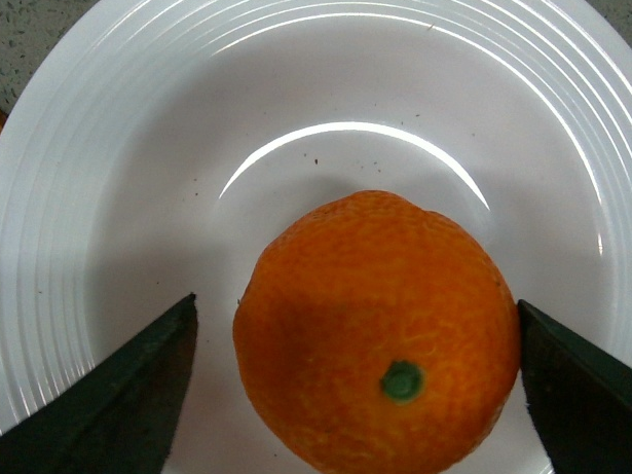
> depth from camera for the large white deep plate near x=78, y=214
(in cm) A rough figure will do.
Roughly 11 cm.
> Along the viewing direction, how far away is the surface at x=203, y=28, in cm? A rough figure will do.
The surface at x=203, y=28 sits about 12 cm away.
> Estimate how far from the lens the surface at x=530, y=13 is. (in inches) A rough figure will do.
Roughly 5 in from the viewpoint.
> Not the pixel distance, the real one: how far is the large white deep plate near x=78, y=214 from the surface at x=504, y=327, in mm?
It's about 112 mm.
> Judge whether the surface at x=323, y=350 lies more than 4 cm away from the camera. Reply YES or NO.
YES
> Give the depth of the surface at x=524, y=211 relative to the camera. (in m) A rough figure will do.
That's 0.15 m.
